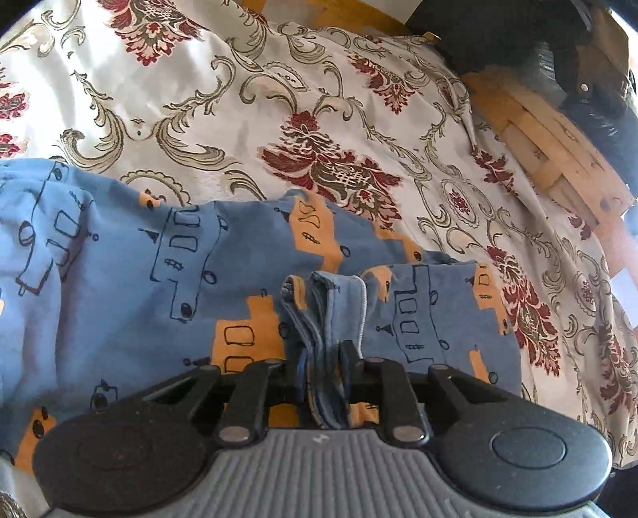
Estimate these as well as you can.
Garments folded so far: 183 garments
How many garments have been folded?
183 garments have been folded so far.
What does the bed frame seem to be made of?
It seems to be made of wood.
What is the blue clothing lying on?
The floral bedspread
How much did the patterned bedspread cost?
I can't tell its price from the photo.
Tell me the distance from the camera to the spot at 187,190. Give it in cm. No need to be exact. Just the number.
20
